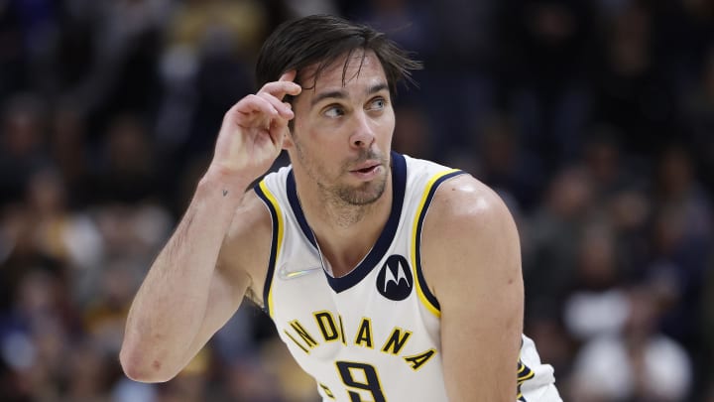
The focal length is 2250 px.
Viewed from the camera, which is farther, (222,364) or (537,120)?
(537,120)

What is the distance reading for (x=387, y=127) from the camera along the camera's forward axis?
33.0ft

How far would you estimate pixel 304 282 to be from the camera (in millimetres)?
10695

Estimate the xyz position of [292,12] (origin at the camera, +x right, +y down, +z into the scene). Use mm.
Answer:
(-745, -2162, 25781)

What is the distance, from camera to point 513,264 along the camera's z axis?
31.9 ft

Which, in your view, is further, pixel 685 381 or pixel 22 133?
pixel 22 133

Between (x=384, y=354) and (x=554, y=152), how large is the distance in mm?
14864

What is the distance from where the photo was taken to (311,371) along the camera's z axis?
11.1m

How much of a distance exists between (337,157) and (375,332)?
2.83 ft

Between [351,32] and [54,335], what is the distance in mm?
11637

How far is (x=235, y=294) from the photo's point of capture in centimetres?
1083

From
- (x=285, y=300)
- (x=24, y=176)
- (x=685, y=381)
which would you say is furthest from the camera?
(x=24, y=176)

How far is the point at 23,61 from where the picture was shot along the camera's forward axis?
86.7ft

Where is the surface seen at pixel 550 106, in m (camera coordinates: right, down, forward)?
(2.16, -1.05, 25.00)

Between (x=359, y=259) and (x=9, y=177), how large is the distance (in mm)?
14523

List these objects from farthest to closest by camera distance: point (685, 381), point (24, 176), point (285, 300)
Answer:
point (24, 176) > point (685, 381) > point (285, 300)

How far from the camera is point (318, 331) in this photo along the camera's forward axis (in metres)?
10.6

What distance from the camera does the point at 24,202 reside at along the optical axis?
24.0 metres

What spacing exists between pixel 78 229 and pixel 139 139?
4.63 feet

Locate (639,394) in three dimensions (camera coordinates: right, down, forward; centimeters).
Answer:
(251, 172, 2002)

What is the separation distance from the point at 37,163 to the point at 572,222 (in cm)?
618

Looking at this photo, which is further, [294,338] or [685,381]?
[685,381]

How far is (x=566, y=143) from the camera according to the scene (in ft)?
81.8
